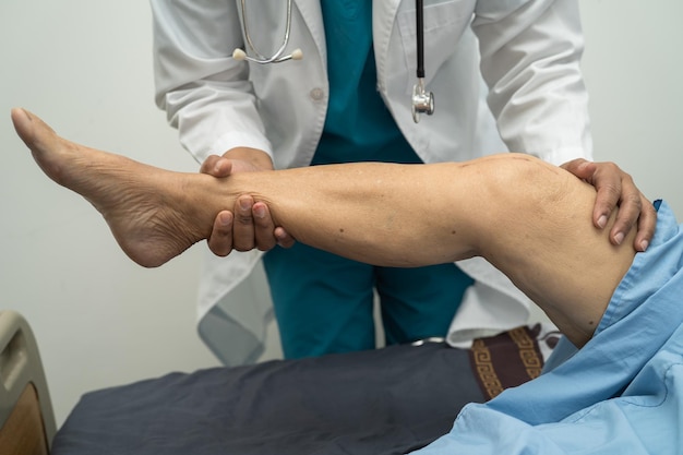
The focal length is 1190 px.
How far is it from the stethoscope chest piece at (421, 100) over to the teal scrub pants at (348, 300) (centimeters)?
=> approximately 45 centimeters
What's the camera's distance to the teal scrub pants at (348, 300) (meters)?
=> approximately 1.81 meters
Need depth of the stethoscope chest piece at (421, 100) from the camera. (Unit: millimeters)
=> approximately 1462 millimeters
